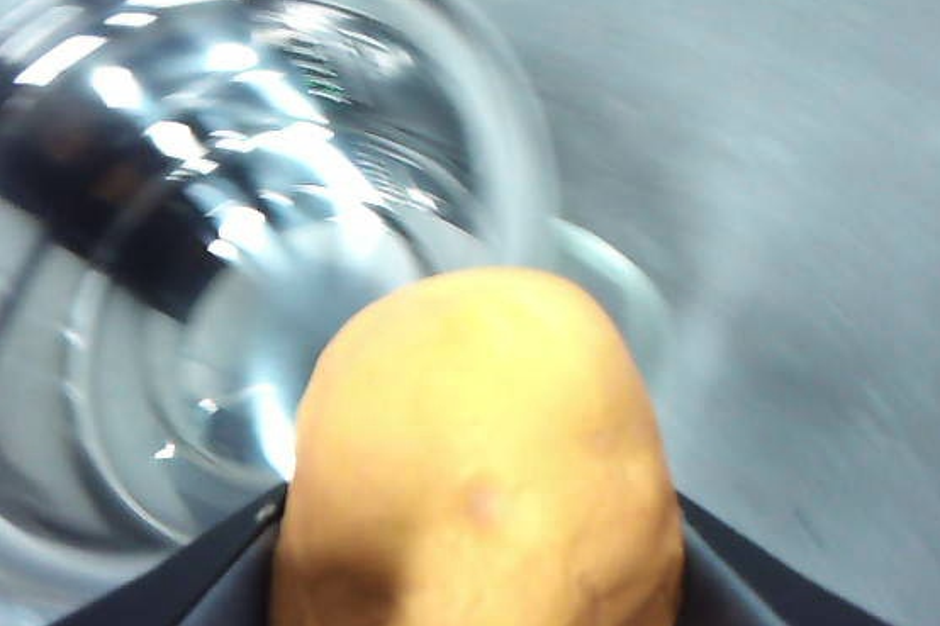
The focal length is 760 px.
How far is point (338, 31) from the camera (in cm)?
28.6
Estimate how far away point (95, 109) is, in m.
0.304
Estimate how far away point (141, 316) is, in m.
0.337
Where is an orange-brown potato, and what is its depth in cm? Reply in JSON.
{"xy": [481, 543], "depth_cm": 8.1}
